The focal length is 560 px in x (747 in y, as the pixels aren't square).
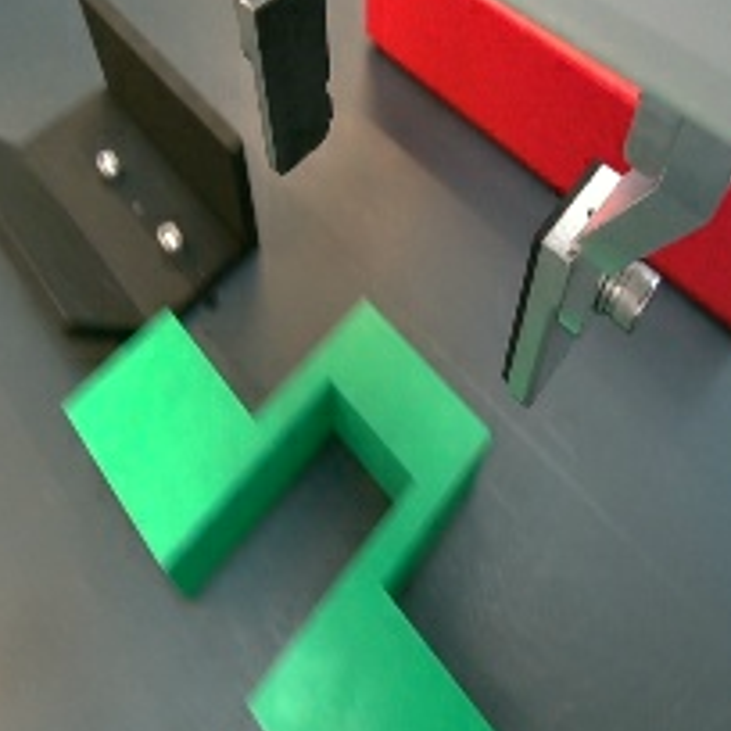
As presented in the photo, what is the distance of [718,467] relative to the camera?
0.22 metres

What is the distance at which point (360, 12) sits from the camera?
335mm

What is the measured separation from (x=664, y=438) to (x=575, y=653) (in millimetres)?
79

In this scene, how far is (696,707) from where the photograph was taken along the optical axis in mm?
184

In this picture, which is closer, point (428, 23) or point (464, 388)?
point (464, 388)

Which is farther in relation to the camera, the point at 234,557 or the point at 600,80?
the point at 600,80

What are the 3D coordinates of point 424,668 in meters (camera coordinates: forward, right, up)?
(0.161, 0.017, -0.065)

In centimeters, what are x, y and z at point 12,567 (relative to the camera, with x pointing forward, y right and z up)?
(20.2, -12.7, -5.5)

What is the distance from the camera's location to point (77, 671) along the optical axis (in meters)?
0.19

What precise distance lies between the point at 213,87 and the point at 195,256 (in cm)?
9.6

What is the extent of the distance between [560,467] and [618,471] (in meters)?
0.02

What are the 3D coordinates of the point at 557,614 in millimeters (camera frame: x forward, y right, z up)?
(196, 67, -66)

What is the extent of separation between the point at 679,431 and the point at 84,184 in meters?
0.28

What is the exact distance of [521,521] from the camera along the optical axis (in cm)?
20.9

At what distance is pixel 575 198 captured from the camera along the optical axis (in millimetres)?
116

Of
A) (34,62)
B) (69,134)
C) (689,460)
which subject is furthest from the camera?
(34,62)

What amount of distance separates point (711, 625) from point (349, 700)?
132 mm

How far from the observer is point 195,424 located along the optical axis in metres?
0.19

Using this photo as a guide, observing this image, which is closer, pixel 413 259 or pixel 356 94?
pixel 413 259

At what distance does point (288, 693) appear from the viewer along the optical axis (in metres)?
0.16

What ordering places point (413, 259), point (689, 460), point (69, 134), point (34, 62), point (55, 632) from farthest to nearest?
point (34, 62), point (69, 134), point (413, 259), point (689, 460), point (55, 632)

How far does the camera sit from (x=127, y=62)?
25.5 centimetres

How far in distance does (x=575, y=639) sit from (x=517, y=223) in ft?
0.47
